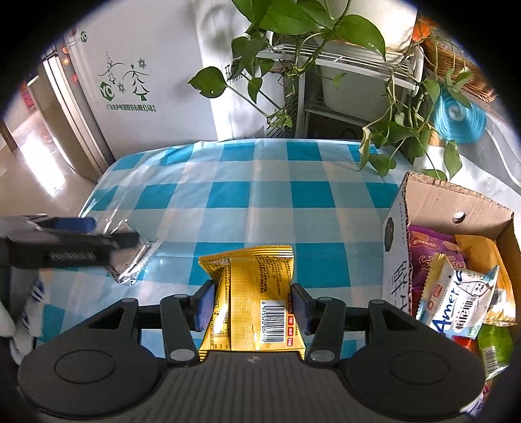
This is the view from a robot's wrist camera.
1. Keeping the barcode near (x=272, y=309) where it is, which way must the foil packet near (x=443, y=294) be moved to reach it, right or left?
Left.
2. Direction check: does moving the barcode near (x=272, y=309) to the corrugated cardboard box near (x=426, y=201) mean going left or right in the image?
Right.
3. From the camera's point of view, does the corrugated cardboard box near (x=426, y=201) need to move closer or farther to get to the foil packet near (x=443, y=294)?
Closer.
